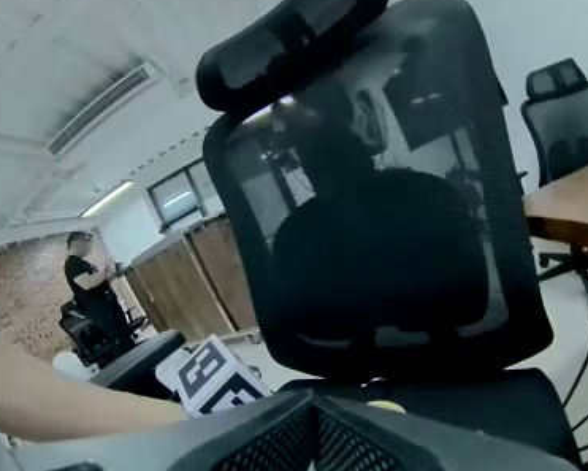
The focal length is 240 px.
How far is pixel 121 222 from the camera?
4195mm

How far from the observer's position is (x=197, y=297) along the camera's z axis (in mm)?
1687

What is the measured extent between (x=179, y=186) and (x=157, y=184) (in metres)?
0.508

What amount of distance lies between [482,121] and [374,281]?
246 millimetres

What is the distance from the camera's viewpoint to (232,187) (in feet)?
1.384

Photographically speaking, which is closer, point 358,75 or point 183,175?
point 358,75

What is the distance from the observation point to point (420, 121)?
0.267m

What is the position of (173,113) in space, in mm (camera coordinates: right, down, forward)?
(-1559, -1629, 2891)

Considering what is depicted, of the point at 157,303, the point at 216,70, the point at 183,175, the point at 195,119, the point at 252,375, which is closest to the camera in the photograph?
the point at 252,375

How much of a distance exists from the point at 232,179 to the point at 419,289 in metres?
0.349

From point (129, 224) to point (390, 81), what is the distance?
16.786 ft

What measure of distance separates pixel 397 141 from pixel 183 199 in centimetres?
461.5

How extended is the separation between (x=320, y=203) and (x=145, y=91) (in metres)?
2.576

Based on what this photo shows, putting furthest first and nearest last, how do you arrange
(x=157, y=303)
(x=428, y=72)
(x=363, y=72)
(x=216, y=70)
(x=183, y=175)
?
(x=183, y=175), (x=157, y=303), (x=216, y=70), (x=363, y=72), (x=428, y=72)

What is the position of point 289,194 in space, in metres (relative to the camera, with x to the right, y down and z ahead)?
(-0.007, -0.063, 0.368)

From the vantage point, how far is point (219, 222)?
4.983ft

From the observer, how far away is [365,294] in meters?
0.326

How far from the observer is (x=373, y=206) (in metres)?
0.306

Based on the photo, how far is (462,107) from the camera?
23.8 centimetres

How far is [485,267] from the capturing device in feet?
0.765

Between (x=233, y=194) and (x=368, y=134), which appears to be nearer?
(x=368, y=134)

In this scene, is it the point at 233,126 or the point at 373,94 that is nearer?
the point at 373,94

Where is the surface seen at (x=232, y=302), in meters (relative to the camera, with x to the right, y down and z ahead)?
(-0.447, 0.465, 1.629)
